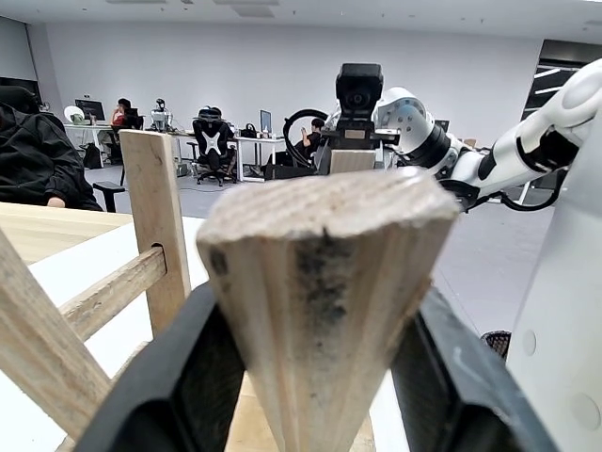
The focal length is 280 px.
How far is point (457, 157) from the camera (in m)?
0.413
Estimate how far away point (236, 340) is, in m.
0.072
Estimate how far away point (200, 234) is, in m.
0.057
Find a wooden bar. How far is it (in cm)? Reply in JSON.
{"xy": [88, 311], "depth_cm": 13.3}
